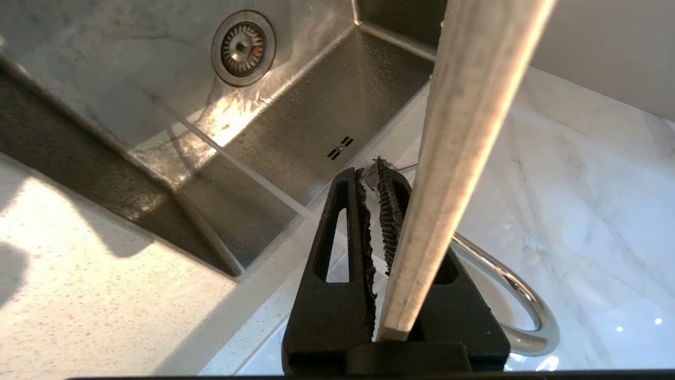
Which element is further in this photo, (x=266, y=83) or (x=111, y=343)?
(x=266, y=83)

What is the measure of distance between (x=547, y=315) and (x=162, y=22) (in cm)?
57.4

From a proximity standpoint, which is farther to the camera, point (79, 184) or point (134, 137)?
point (134, 137)

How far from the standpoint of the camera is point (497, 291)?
19.66 inches

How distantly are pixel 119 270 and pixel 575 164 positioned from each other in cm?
66.9

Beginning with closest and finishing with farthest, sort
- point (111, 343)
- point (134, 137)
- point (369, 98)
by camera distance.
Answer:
point (111, 343)
point (134, 137)
point (369, 98)

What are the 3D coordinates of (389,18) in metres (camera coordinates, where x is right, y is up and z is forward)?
(0.093, 0.310, 0.607)

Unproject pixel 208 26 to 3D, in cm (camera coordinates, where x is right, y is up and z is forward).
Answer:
(-17.8, 22.7, 46.4)

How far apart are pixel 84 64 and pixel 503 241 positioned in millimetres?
609

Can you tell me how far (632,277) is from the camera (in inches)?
18.63

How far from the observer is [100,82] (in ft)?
1.312

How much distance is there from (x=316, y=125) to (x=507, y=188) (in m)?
0.341

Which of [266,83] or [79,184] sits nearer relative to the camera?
[79,184]

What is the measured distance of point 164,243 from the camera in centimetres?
33.4

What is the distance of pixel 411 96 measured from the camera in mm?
574

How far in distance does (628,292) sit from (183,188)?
2.244ft

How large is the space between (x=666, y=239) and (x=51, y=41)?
819 millimetres

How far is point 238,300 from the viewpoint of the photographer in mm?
485

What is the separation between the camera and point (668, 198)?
0.515 m

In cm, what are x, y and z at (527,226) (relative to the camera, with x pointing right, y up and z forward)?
(30.2, -5.7, 53.6)

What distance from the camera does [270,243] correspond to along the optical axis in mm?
502

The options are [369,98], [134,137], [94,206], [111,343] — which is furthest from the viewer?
[369,98]

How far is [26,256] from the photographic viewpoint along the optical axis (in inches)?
9.28
